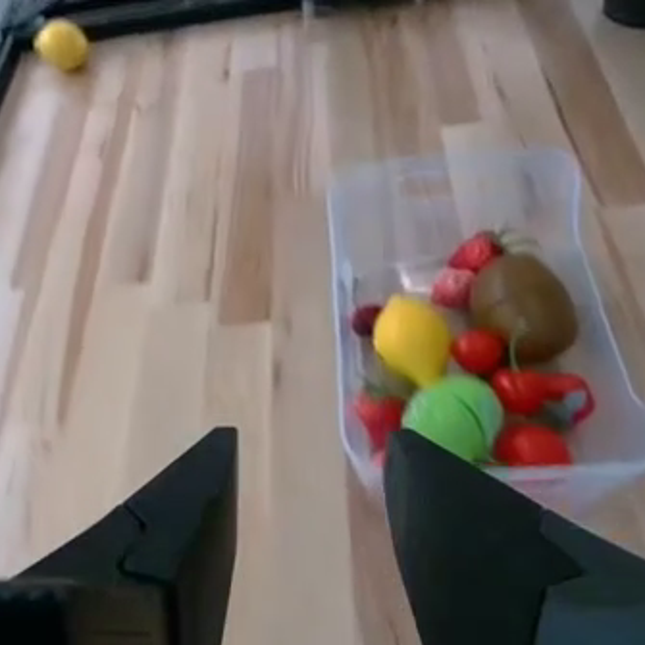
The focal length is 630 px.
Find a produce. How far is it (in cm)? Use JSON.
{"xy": [451, 414], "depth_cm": 30.3}
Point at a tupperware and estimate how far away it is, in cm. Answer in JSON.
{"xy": [409, 203], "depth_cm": 38.8}
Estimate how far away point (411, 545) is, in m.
0.092
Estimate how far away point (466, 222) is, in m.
0.409
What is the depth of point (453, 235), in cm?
42.3
